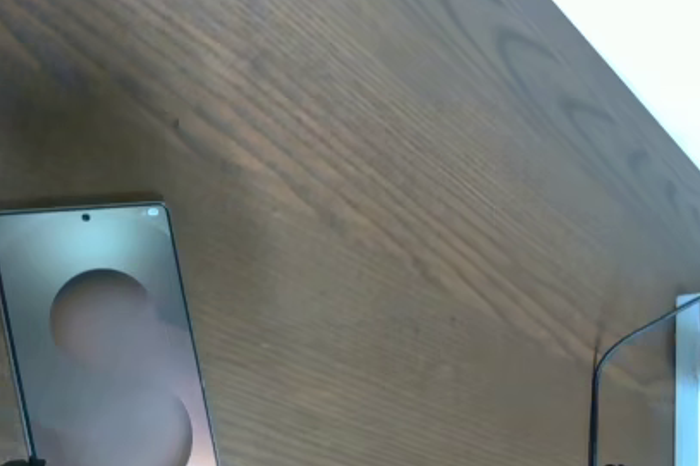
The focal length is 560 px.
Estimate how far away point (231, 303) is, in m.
0.29
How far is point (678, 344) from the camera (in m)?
0.62
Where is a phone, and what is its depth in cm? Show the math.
Pixel: (86, 274)
Endpoints: (21, 410), (200, 374)
Span in the image = √((200 - 21)² + (410 - 374)²) = 183 px
Real span ≈ 7.6 cm
Distance = focal length × real span / span in the image = 560 × 7.6 / 183 = 23.3 cm
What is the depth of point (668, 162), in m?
0.68
